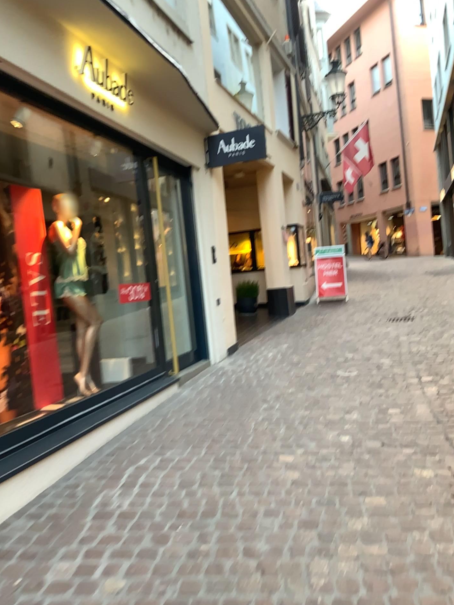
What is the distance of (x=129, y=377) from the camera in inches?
184

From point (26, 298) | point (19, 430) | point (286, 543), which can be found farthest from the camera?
point (26, 298)

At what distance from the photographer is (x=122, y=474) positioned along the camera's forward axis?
3083 mm

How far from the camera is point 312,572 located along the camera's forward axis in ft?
6.78

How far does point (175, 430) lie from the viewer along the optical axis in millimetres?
3770

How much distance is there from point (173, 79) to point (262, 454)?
328cm

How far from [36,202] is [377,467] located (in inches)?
126

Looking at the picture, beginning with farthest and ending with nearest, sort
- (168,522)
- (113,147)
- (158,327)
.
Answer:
(158,327)
(113,147)
(168,522)

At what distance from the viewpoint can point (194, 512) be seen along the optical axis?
102 inches

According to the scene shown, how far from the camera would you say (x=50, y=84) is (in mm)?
3260

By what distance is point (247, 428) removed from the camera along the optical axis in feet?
12.3

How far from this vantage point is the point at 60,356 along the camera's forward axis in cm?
441

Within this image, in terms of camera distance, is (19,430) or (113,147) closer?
(19,430)

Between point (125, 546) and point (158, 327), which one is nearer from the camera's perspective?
point (125, 546)

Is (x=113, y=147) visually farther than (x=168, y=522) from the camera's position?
Yes

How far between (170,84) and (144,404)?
2.84 metres

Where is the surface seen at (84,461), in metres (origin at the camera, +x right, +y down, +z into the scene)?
(-0.90, 1.00, 3.25)

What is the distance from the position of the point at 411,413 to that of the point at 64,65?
3.44 meters

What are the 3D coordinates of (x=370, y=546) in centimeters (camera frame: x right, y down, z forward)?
(61, 104, 221)

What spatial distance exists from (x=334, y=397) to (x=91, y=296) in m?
2.27

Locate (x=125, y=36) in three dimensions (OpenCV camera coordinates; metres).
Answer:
(-0.73, -1.92, 3.67)

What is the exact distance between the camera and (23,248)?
4054mm

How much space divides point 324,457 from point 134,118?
3126mm
